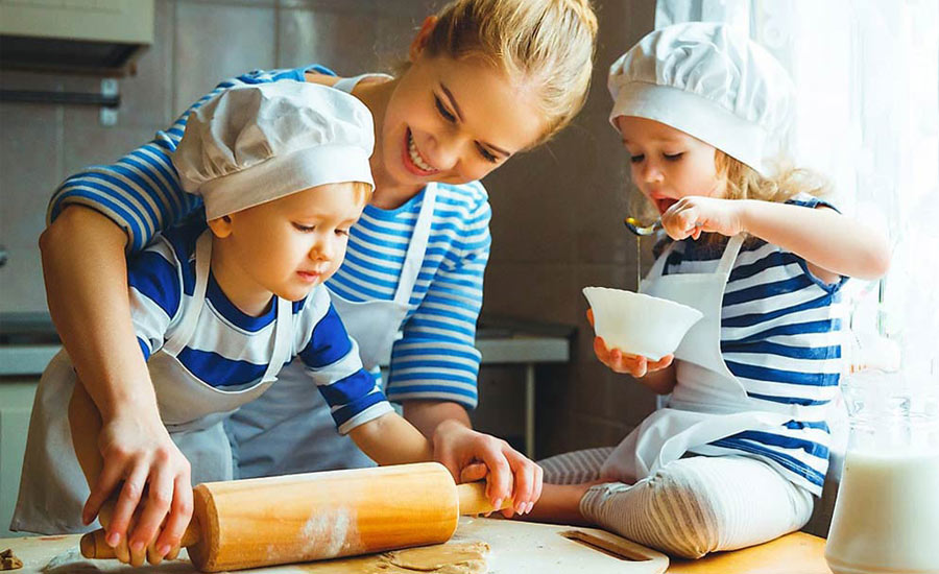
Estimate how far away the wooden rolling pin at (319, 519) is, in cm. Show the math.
Edges: (183, 544), (492, 506)
Real size: about 27.7 cm
Size in pixels = sqrt((492 - 183)^2 + (544 - 506)^2) = 311 px
Focal length: about 1040 px
Distance = focal length * real size / size in pixels = 1040 * 27.7 / 311 = 92.6 cm
